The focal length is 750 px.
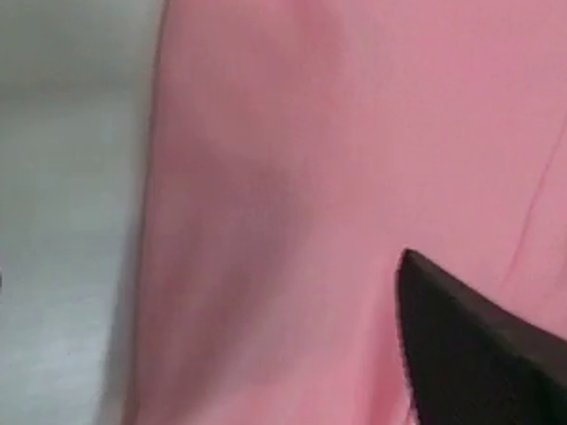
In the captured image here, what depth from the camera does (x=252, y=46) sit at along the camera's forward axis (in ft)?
0.60

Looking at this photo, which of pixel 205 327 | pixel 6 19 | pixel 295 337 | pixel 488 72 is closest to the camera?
pixel 6 19

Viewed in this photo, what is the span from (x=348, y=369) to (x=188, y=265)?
0.259 feet

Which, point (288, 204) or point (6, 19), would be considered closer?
point (6, 19)

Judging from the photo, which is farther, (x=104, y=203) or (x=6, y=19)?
(x=104, y=203)

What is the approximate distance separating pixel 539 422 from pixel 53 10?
0.386ft

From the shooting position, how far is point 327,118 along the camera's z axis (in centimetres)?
20.6

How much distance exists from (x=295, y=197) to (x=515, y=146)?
4.05 inches

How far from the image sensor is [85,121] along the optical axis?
159mm

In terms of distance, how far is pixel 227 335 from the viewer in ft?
0.67

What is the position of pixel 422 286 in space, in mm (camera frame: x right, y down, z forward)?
(23, 12, 128)

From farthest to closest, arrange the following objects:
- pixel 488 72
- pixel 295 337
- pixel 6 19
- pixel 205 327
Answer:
pixel 488 72
pixel 295 337
pixel 205 327
pixel 6 19

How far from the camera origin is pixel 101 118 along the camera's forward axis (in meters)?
0.16

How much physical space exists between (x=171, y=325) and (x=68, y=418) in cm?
3.3

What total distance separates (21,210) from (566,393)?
114 mm

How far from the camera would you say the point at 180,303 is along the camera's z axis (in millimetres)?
189

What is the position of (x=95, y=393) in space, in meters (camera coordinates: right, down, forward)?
(-0.046, 0.044, 0.180)

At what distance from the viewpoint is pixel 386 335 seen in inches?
9.70

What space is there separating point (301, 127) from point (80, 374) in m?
0.09

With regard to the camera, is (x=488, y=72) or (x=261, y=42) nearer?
(x=261, y=42)

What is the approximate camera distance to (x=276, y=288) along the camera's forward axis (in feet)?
0.69

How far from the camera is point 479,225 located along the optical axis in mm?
268

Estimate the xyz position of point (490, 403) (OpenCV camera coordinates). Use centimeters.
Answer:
(2.5, 2.3, 9.5)
